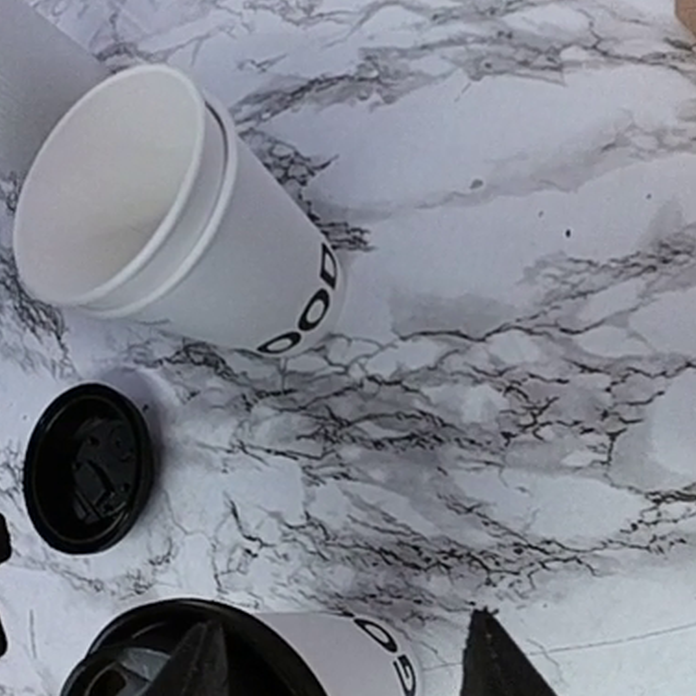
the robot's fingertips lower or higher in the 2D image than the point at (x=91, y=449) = lower
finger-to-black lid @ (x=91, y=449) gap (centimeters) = 27.4
